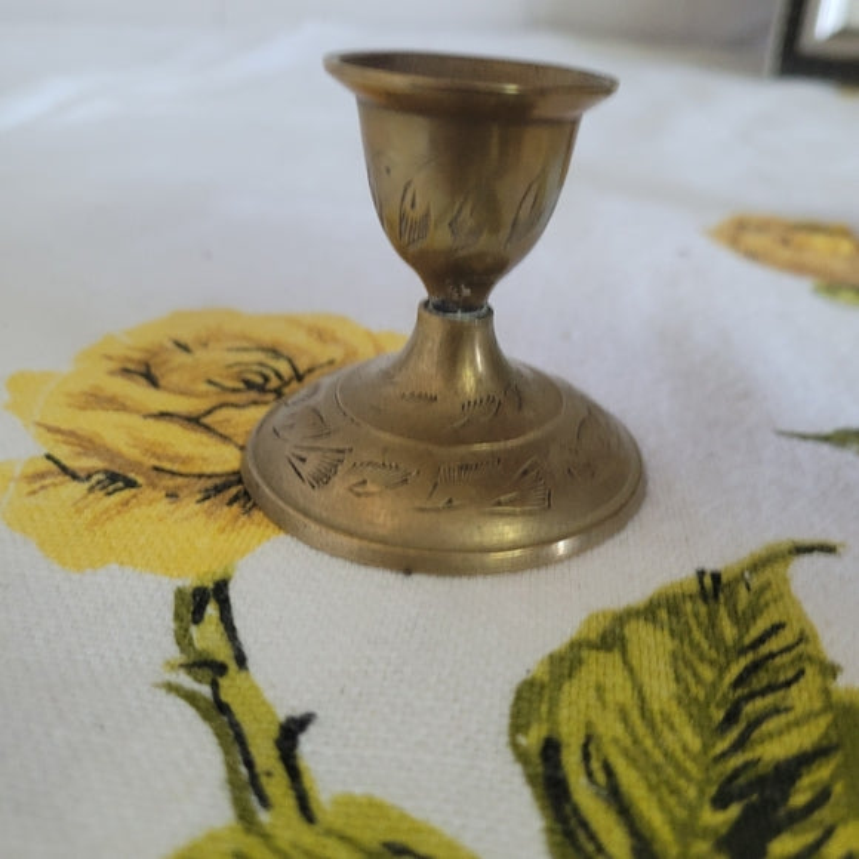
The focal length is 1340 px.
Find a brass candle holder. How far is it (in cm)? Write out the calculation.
Position in the image: (452, 382)
Endpoints: (439, 569), (474, 58)
Size in the image = sqrt((474 - 439)^2 + (569 - 58)^2) = 512 px
True size ≈ 7.6 cm
Distance from the camera = focal length * true size / size in the image = 1340 * 7.6 / 512 = 19.9 cm
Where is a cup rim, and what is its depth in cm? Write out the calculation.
Position in the image: (464, 77)
Endpoints: (325, 65), (615, 86)
Size in the image = sqrt((615 - 325)^2 + (86 - 65)^2) = 291 px
True size ≈ 4.3 cm
Distance from the camera = focal length * true size / size in the image = 1340 * 4.3 / 291 = 19.8 cm
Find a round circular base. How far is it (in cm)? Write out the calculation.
Position in the image: (445, 465)
Endpoints: (246, 456), (643, 477)
Size in the image = sqrt((643 - 246)^2 + (477 - 456)^2) = 398 px
True size ≈ 6.0 cm
Distance from the camera = focal length * true size / size in the image = 1340 * 6.0 / 398 = 20.2 cm
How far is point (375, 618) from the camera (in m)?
0.186
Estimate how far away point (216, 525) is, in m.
0.203
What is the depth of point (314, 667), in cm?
17.8
